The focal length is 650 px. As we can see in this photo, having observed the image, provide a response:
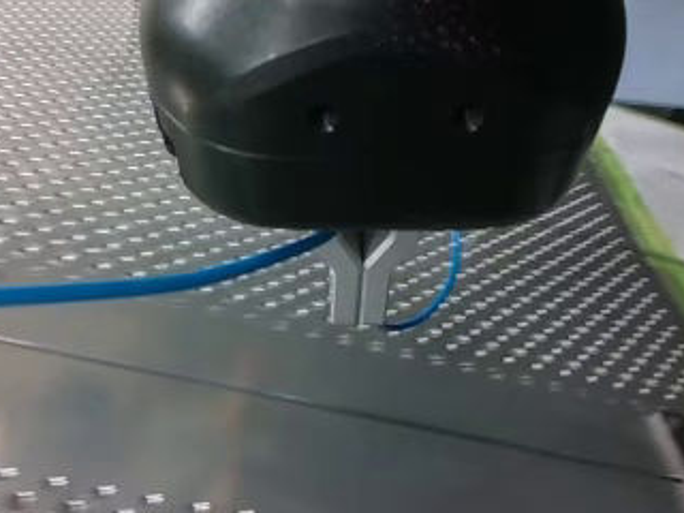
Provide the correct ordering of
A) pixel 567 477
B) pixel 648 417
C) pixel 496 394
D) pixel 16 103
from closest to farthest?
pixel 567 477
pixel 496 394
pixel 648 417
pixel 16 103

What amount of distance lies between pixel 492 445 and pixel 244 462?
0.464 feet

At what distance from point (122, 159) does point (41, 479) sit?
0.863 ft

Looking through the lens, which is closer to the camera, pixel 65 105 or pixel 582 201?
pixel 65 105

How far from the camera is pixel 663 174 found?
0.81m

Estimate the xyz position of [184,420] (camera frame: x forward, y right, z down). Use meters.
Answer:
(0.304, -0.075, 0.078)

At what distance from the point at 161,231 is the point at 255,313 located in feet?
0.29

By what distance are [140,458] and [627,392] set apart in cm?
31.6

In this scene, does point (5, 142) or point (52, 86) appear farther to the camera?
point (52, 86)

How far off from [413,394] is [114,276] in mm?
183

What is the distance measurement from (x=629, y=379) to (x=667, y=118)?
0.72 m

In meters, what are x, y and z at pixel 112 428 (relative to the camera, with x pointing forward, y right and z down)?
(0.287, -0.104, 0.078)

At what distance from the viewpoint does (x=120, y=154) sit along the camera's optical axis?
0.47 m

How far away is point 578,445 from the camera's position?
379 millimetres

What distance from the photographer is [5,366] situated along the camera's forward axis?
29.5 centimetres

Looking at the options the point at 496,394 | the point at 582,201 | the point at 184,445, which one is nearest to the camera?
the point at 184,445

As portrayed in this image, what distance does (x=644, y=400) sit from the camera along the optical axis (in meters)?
0.43

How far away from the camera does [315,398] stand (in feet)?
1.12

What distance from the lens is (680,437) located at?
0.41 m

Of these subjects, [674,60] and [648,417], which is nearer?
[648,417]

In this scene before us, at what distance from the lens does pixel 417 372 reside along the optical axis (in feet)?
1.26

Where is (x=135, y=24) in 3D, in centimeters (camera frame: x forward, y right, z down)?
(66.8, -21.2, -23.8)

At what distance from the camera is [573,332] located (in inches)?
18.55
